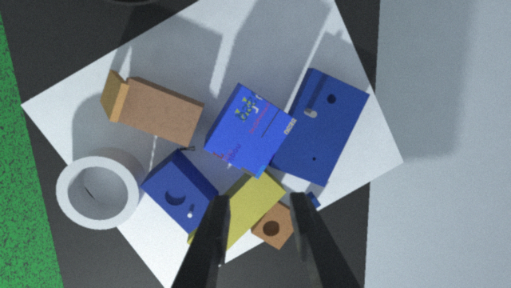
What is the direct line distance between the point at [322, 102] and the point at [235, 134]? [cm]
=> 13.8
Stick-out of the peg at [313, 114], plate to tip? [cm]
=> 3.1
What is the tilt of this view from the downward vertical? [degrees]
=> 15
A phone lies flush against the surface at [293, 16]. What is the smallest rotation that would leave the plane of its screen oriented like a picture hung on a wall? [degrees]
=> 90
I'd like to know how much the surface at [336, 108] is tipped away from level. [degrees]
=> 0
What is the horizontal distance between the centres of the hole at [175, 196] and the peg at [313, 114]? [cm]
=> 21.0
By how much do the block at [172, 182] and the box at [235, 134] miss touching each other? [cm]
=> 4.4
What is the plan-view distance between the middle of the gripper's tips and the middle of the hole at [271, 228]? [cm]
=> 19.7
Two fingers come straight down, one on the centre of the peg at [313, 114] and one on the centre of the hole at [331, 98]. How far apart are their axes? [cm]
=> 3.9
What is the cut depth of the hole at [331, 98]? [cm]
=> 1.2
